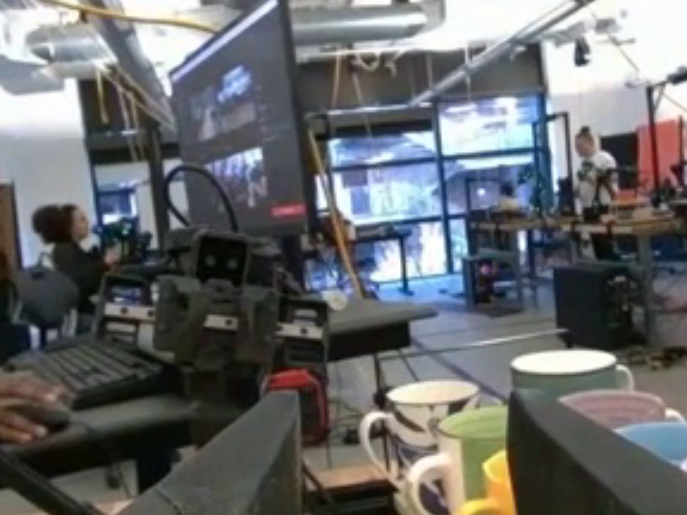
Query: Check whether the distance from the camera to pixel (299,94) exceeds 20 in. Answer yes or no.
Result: yes
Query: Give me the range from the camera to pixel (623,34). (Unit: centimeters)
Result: 587.4 cm or so.
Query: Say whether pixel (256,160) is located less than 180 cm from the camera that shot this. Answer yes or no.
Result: yes
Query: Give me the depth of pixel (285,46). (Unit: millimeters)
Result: The camera is 1163 mm from pixel (285,46).
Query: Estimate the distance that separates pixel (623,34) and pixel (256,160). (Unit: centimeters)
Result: Close to 534.4 cm.
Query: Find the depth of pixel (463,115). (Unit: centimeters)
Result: 594.6 cm.
